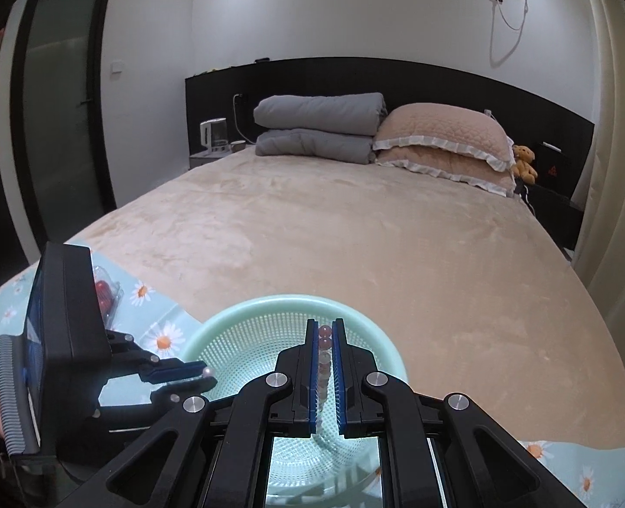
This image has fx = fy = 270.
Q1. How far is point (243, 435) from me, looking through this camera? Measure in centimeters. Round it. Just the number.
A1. 5

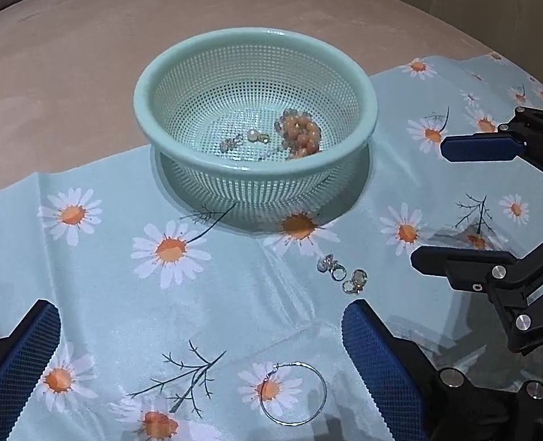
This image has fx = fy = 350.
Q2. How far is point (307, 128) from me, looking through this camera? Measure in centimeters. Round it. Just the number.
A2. 35

